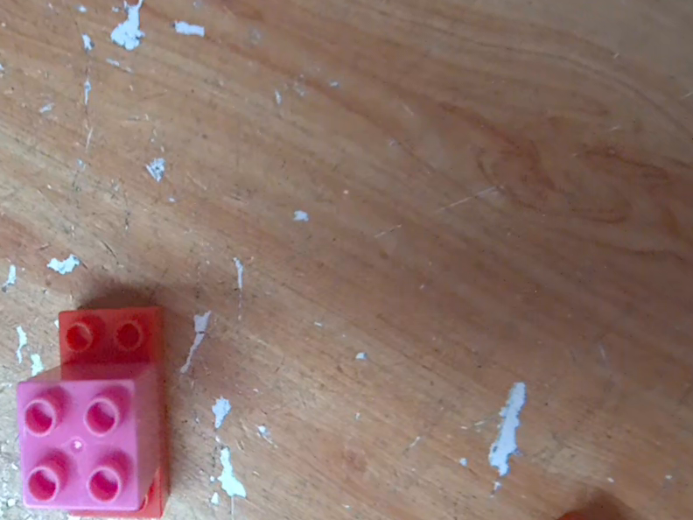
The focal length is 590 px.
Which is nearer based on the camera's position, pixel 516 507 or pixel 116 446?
pixel 116 446

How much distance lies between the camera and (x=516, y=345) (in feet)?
0.697

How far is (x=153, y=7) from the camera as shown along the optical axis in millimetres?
199

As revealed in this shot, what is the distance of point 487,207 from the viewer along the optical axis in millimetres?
213

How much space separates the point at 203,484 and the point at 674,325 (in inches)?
5.97

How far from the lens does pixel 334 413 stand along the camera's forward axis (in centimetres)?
20.2

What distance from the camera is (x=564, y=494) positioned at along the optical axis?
212 millimetres

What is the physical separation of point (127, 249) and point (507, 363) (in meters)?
0.128

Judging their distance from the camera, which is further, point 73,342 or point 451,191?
point 451,191

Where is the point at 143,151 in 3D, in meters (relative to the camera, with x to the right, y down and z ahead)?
(-0.068, -0.035, 0.196)

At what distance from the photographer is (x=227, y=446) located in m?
0.195

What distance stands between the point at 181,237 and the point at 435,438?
104 mm

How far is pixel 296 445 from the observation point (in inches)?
7.84

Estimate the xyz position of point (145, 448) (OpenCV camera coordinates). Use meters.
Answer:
(-0.053, 0.047, 0.148)

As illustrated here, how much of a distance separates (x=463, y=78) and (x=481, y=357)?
0.267ft

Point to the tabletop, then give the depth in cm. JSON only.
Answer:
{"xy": [505, 153], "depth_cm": 21.5}

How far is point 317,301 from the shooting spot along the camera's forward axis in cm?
20.3

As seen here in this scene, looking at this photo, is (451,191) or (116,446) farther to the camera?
(451,191)
